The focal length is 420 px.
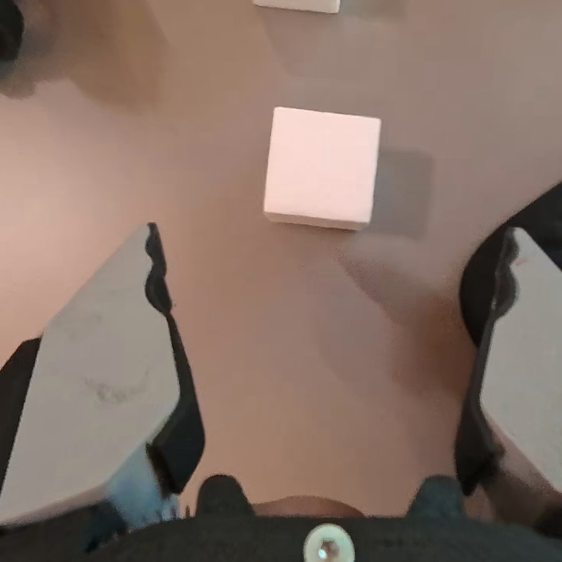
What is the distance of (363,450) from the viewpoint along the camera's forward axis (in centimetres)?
24.0

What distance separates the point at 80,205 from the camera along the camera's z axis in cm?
24.9

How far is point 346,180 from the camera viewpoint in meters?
0.186

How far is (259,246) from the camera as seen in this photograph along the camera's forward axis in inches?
9.45

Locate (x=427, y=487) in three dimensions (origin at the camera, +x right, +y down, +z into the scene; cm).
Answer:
(2.1, 2.9, 5.9)

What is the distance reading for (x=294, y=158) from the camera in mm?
188

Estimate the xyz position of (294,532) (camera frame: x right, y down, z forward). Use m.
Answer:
(0.002, 0.030, 0.054)

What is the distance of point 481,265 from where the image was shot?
0.709 ft

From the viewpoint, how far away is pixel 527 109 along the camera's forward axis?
0.720 feet

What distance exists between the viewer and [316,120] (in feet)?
0.609

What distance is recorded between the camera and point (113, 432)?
7.3cm
